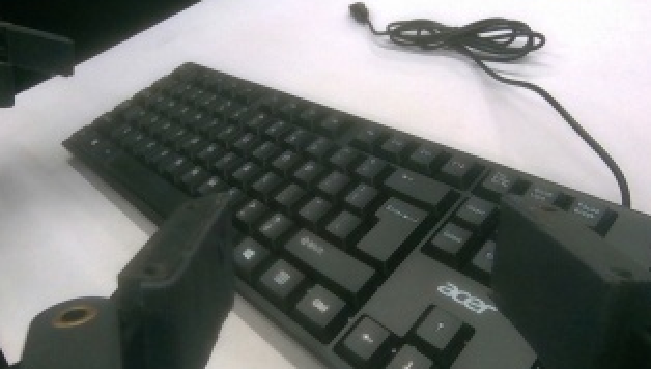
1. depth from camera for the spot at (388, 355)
160 mm.
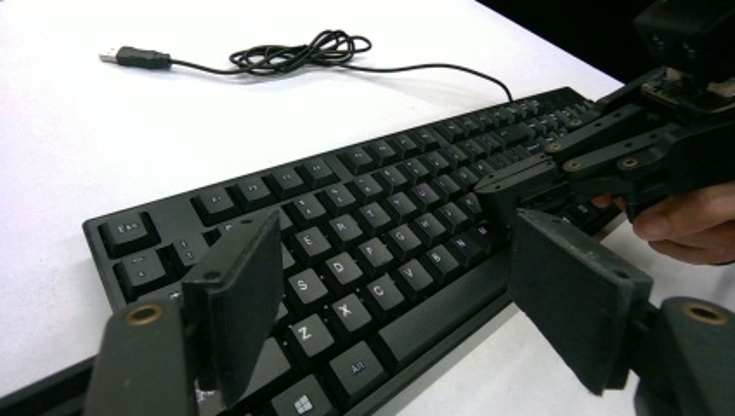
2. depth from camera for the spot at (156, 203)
168 mm.
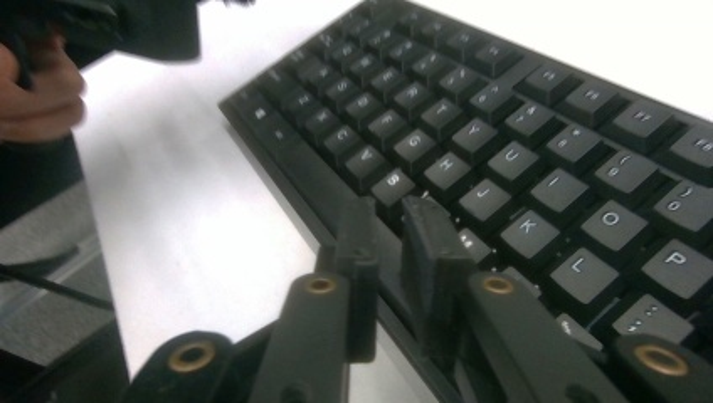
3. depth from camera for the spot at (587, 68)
172 mm.
